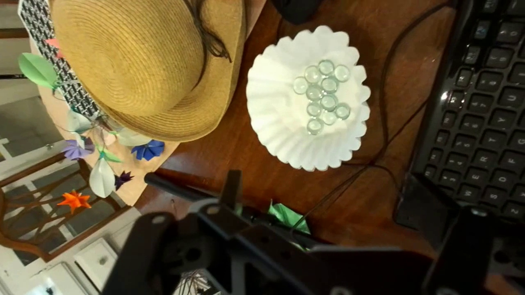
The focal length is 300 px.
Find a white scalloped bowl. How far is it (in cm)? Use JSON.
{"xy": [275, 123], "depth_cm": 36.8}
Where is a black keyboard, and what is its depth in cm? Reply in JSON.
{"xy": [480, 135], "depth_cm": 26.3}
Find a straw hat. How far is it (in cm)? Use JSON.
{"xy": [131, 61], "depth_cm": 32.1}
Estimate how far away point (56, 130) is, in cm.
184.4
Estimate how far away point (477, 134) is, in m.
0.27
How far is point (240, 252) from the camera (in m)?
0.09
